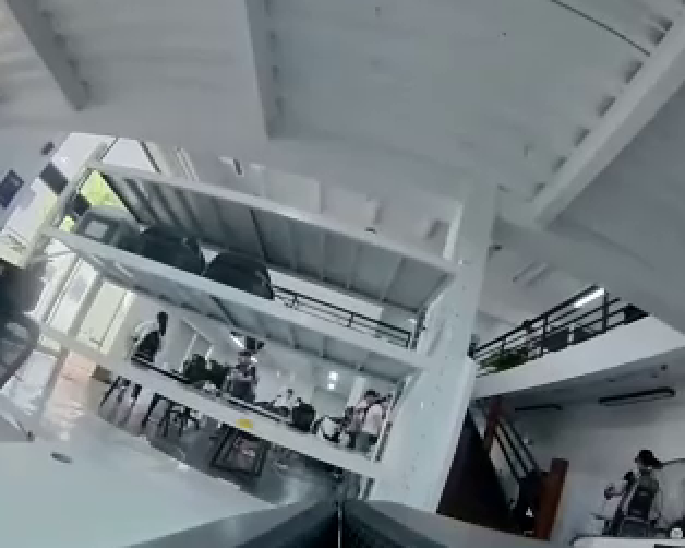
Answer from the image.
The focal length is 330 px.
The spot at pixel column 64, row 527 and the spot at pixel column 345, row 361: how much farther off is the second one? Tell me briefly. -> The spot at pixel column 345, row 361 is farther by 140 centimetres.
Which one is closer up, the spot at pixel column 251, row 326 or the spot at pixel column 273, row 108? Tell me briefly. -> The spot at pixel column 251, row 326.
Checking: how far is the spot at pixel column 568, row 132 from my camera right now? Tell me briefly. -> Maybe 178 centimetres.
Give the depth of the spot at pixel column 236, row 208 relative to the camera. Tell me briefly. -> That's 161 centimetres.
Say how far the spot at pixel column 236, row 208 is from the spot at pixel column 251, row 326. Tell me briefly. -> My estimate is 63 centimetres.
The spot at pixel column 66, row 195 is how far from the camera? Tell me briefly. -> Its depth is about 153 centimetres.
